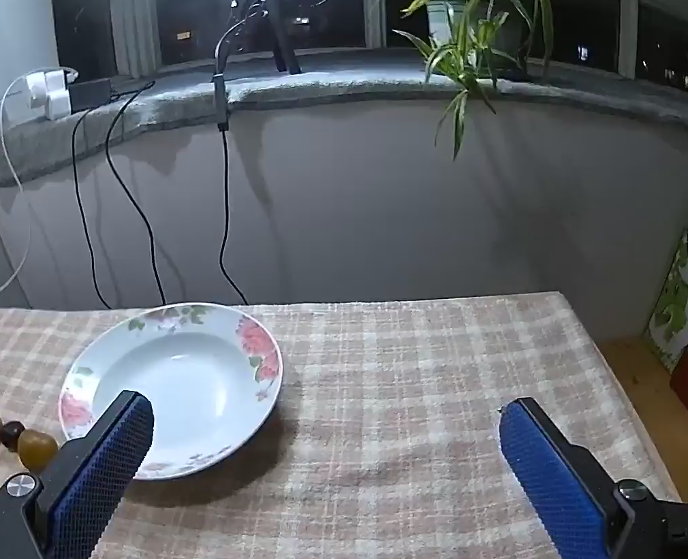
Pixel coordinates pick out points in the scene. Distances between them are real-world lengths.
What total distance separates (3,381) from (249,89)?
42.3cm

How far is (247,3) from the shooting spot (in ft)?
1.53

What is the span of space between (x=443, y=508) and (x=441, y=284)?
0.41 meters

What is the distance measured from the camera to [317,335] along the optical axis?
37.2 cm

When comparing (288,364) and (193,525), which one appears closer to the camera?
(193,525)

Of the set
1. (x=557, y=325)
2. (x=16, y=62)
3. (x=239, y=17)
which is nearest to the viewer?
(x=557, y=325)

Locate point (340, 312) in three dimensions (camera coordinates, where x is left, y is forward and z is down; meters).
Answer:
(0.003, 0.399, 0.031)

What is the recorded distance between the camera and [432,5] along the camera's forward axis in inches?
18.67

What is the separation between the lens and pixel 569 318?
0.36 metres

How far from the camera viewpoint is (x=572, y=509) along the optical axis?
2.61 inches

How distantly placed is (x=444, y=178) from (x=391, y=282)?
0.17 m

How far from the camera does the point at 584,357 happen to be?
323 millimetres

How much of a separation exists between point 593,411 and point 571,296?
40.4cm

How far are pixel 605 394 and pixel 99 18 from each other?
53.37 inches

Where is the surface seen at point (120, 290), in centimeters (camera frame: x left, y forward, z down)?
(35.6, 60.5, 1.7)

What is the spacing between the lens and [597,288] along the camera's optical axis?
62.1 cm

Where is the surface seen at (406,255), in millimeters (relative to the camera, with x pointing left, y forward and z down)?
(-87, 582, -33)

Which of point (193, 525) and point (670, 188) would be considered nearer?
point (193, 525)

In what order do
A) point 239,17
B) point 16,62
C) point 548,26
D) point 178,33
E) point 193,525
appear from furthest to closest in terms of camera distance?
point 178,33 > point 16,62 > point 239,17 > point 548,26 > point 193,525

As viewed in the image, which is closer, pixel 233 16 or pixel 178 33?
pixel 233 16

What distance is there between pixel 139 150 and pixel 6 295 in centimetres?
38.7

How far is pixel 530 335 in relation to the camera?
35.7cm

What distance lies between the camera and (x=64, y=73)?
0.46 metres
